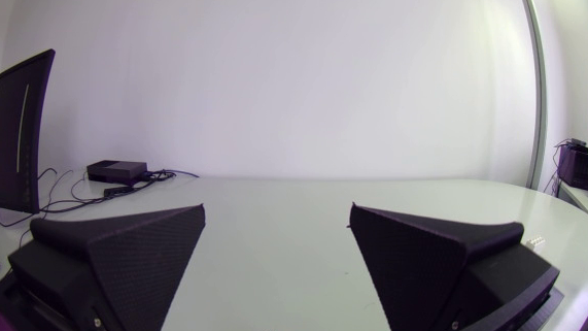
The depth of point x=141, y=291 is 54 millimetres.
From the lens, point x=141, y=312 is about 52 millimetres away.
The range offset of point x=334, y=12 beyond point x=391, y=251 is 599 millimetres.
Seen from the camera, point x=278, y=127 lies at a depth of 773 millimetres.
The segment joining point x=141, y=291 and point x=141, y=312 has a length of 8 millimetres.
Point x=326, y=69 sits 728 millimetres from the camera.
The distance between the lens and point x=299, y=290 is 305 millimetres.
